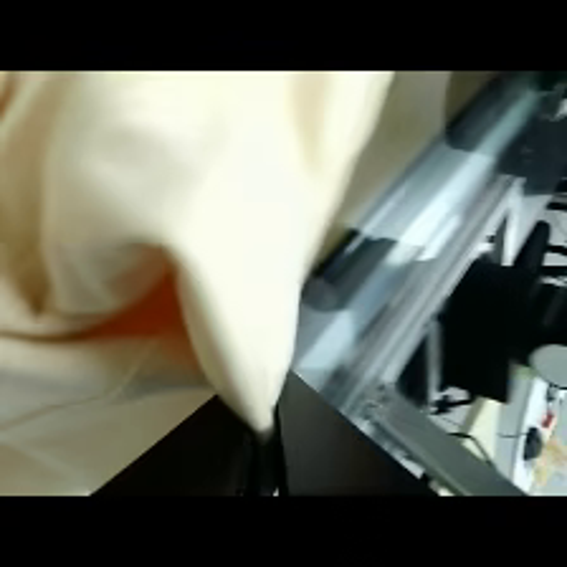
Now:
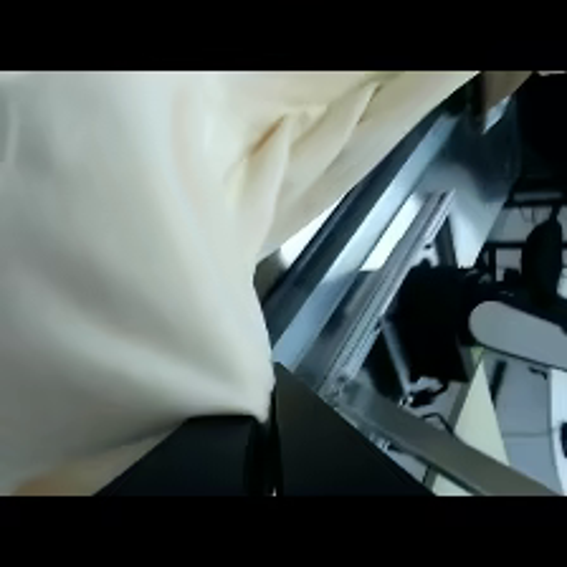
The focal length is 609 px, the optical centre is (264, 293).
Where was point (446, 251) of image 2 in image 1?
[498, 246]
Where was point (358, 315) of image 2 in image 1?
[404, 308]
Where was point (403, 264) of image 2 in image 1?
[462, 256]
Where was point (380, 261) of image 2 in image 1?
[437, 250]
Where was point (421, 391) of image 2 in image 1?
[443, 403]
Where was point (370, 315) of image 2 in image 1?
[418, 310]
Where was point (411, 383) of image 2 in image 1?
[439, 392]
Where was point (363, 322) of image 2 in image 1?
[409, 318]
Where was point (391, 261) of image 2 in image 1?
[448, 252]
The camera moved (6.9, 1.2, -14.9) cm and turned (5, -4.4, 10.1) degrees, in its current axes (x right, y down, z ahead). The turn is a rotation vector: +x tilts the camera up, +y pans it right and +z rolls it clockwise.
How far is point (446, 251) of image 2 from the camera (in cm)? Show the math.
Same point in image 1: (498, 246)
Lens distortion: small
Without the rotation = (498, 246) rotated by (-5, 4.4, -10.1) degrees = (544, 253)
Parallax in x = 544 − 446 = 98 px
Pixels from centre = 544 − 264 = 280 px
Depth = (focal length × move right − pixels from centre × move ahead) / parallax = (609 × 6.9 − 280 × (-14.9)) / 98 = (4202.1 − (-4172)) / 98 = 8374.1 / 98 = 85.5 cm
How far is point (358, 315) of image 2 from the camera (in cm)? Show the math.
Same point in image 1: (404, 308)
Lens distortion: small
Without the rotation = (404, 308) rotated by (-5, 4.4, -10.1) degrees = (460, 332)
Parallax in x = 460 − 358 = 102 px
Pixels from centre = 460 − 264 = 196 px
Depth = (focal length × move right − pixels from centre × move ahead) / parallax = (609 × 6.9 − 196 × (-14.9)) / 102 = (4202.1 − (-2920.4)) / 102 = 7122.5 / 102 = 69.8 cm
